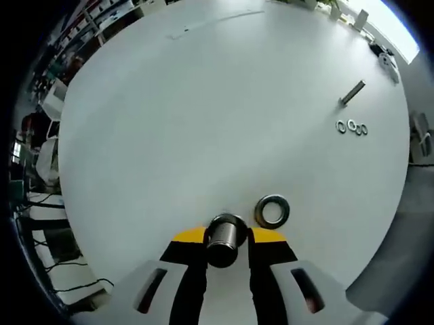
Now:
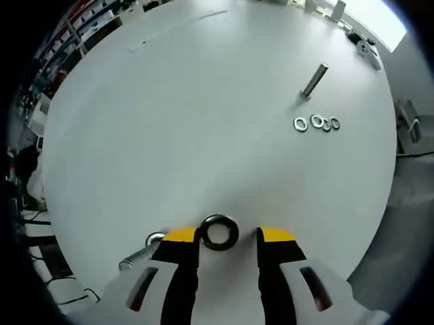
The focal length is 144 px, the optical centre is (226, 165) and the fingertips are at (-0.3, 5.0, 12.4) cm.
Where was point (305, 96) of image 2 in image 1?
[343, 103]
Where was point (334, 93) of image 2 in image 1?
[363, 101]
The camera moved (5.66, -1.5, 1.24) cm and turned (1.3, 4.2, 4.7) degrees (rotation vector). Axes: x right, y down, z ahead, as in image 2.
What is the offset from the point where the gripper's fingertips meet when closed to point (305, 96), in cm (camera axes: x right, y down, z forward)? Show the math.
Match in image 1: (343, 103)
Lens distortion: too large to triangulate
Estimated depth ≈ 15.7 cm
Right of the camera ≈ 10.8 cm
Down from the camera ≈ -9.4 cm
From the fingertips = (right, down, depth) − fingertips = (10.8, -9.4, 15.7) − (-0.3, 5.0, 12.4) = (11.1, -14.4, 3.3) cm
Would the fingertips close on that exact spot? no
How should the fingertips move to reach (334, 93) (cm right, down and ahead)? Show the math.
Match in image 1: (363, 101)
Lens distortion: too large to triangulate
Estimated depth ≈ 16.2 cm
Right of the camera ≈ 17.7 cm
Down from the camera ≈ -11.9 cm
From the fingertips = (right, down, depth) − fingertips = (17.7, -11.9, 16.2) − (-0.3, 5.0, 12.4) = (18.0, -16.9, 3.8) cm
Would the fingertips close on that exact spot? no
